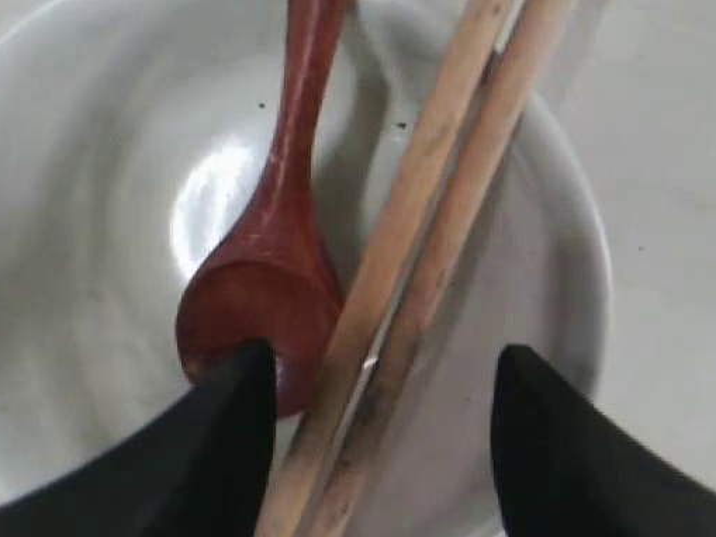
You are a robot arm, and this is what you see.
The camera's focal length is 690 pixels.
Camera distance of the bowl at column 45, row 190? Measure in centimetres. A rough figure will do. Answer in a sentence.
Along the camera's viewing axis, the bowl at column 45, row 190 is 15 centimetres out.
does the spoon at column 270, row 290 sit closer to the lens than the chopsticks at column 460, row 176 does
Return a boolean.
False
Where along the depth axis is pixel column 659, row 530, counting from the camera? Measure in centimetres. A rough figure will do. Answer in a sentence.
Relative to the camera, pixel column 659, row 530 sits at a depth of 7 centimetres.
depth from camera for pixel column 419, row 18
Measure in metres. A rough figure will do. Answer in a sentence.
The camera sees pixel column 419, row 18 at a depth of 0.11 metres.
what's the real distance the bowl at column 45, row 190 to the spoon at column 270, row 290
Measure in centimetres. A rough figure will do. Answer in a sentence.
The Euclidean distance from the bowl at column 45, row 190 to the spoon at column 270, row 290 measures 5 centimetres.
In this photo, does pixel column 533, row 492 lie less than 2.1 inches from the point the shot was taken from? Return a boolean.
False
